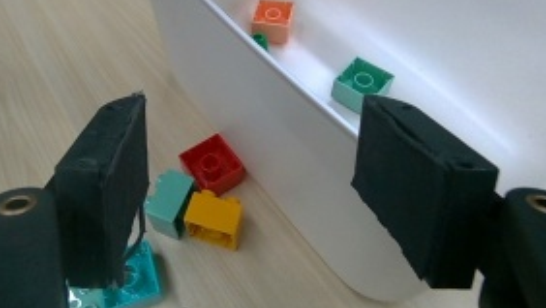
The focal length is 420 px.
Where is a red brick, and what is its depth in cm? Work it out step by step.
Position in the image: (213, 161)
Edge pixels: (197, 143), (230, 189)
Apparent size = √((230 - 197)² + (189 - 143)²) = 57 px
Actual size ≈ 3.7 cm
Distance from the camera = focal length × actual size / apparent size = 420 × 3.7 / 57 = 27.3 cm
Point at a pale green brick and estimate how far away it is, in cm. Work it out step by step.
Position in the image: (169, 204)
Edge pixels: (161, 233), (177, 171)
Apparent size = √((177 - 161)² + (233 - 171)²) = 64 px
Actual size ≈ 3.9 cm
Distance from the camera = focal length × actual size / apparent size = 420 × 3.9 / 64 = 25.6 cm
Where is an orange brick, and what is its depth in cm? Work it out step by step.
Position in the image: (273, 18)
Edge pixels: (253, 19), (291, 24)
Apparent size = √((291 - 253)² + (24 - 19)²) = 38 px
Actual size ≈ 3.2 cm
Distance from the camera = focal length × actual size / apparent size = 420 × 3.2 / 38 = 35.4 cm
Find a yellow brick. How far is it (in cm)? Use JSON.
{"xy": [213, 219], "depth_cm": 24.5}
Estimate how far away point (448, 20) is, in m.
0.295
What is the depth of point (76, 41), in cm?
38.8
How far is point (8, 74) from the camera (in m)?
0.368
